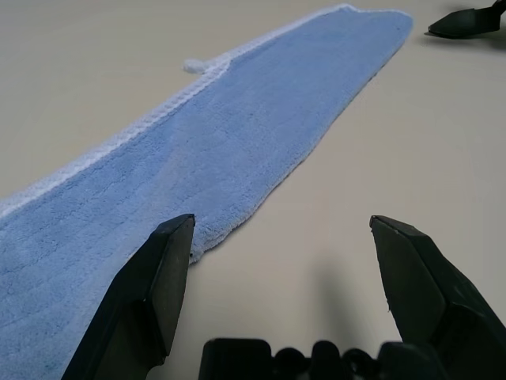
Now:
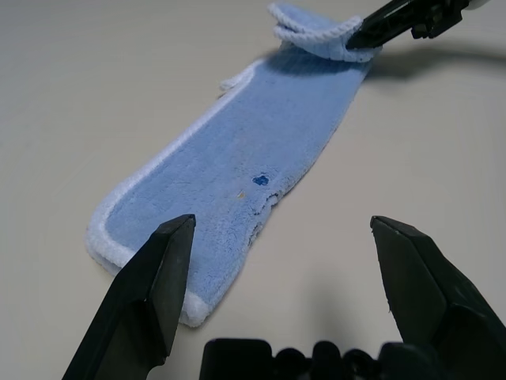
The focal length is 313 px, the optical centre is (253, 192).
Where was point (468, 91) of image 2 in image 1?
out of view
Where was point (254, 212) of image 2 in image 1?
moved
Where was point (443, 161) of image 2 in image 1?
[501, 161]
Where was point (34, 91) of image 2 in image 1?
[77, 32]
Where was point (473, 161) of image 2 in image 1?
out of view
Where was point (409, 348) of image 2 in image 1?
on the gripper
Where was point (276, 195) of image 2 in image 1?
moved
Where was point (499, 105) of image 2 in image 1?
out of view
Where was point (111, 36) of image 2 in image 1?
out of view
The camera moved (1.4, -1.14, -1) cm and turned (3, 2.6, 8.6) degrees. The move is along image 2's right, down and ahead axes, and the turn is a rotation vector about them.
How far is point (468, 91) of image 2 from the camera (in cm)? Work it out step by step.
In image 1: out of view, so can't triangulate
Depth ≈ 30.2 cm
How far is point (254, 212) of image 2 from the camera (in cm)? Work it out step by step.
In image 1: it moved, so can't triangulate
Depth ≈ 19.0 cm
